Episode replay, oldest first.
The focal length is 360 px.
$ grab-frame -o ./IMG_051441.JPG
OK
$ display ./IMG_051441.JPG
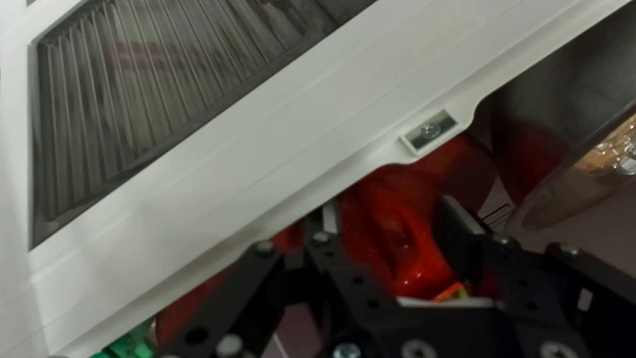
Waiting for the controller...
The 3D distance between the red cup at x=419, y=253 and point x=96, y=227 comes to sixteen centimetres.
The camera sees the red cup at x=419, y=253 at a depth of seventeen centimetres.
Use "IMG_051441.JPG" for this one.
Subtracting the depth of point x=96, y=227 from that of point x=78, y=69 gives eight centimetres.
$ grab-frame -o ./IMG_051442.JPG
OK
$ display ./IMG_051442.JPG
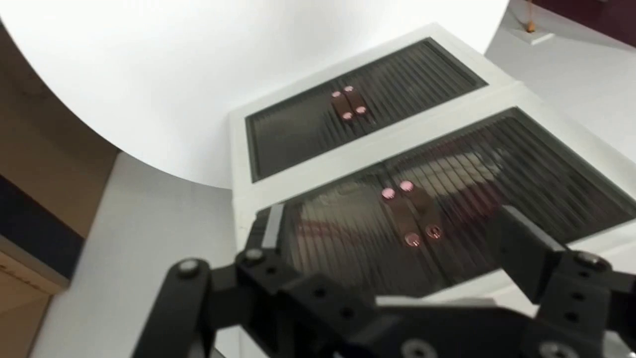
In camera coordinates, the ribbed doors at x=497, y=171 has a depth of forty-four centimetres.
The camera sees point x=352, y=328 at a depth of eight centimetres.
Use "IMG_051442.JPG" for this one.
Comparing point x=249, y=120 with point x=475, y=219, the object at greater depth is point x=249, y=120.
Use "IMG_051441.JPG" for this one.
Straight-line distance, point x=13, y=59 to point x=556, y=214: forty-three centimetres.
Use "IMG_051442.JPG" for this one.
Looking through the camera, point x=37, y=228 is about one hundred centimetres away.
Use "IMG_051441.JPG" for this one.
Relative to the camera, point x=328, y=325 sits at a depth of eleven centimetres.
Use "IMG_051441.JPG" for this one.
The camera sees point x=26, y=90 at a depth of twenty-seven centimetres.
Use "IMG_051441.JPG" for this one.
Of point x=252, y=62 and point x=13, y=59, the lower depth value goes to point x=252, y=62.
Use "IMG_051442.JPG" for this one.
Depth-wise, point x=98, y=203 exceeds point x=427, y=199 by eighty-one centimetres.
